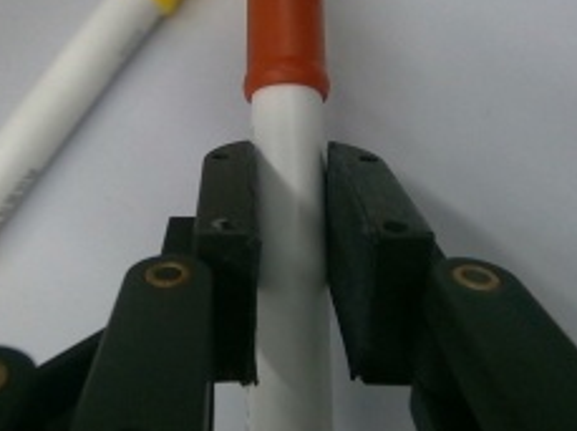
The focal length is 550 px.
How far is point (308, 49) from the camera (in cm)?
10.1
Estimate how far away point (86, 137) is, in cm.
14.8
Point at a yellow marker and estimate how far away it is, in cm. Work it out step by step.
Position in the image: (79, 76)
Edges: (62, 52), (105, 86)
Apparent size = √((105 - 62)² + (86 - 52)²) = 55 px
True size ≈ 1.4 cm
Distance = focal length × true size / apparent size = 550 × 1.4 / 55 = 14.0 cm
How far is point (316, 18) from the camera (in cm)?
10.8
